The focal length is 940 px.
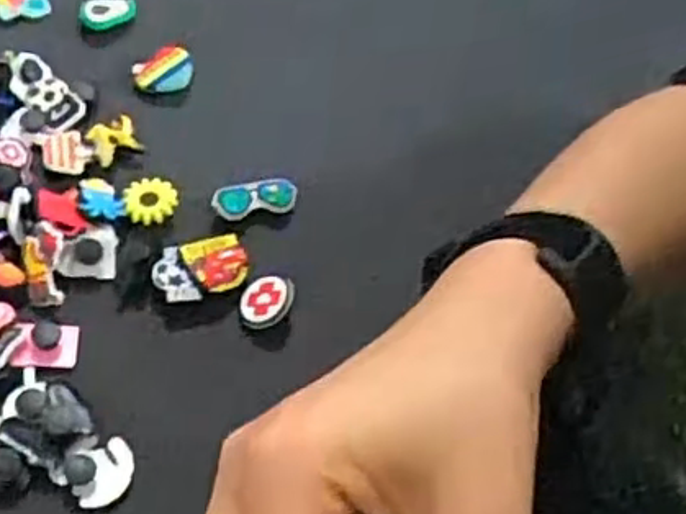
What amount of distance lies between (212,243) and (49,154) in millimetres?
93

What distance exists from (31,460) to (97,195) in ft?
0.398

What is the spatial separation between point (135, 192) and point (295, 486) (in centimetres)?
21.8

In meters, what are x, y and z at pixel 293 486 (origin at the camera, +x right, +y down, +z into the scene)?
(-0.011, 0.053, 0.214)

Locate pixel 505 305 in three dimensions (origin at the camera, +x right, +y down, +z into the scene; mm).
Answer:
(45, 14, 271)

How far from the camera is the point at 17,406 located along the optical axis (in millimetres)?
333

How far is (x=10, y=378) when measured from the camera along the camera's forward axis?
34.5cm

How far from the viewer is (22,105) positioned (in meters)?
0.430

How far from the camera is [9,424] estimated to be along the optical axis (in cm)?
33.0

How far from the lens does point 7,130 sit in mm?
417

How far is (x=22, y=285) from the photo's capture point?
0.368 m

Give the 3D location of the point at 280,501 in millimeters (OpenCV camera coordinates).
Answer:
(-15, 57, 215)

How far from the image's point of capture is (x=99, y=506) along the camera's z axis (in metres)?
0.322

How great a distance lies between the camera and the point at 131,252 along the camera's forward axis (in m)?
0.389

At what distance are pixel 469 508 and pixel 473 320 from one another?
0.064 meters

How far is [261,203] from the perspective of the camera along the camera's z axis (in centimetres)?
41.0
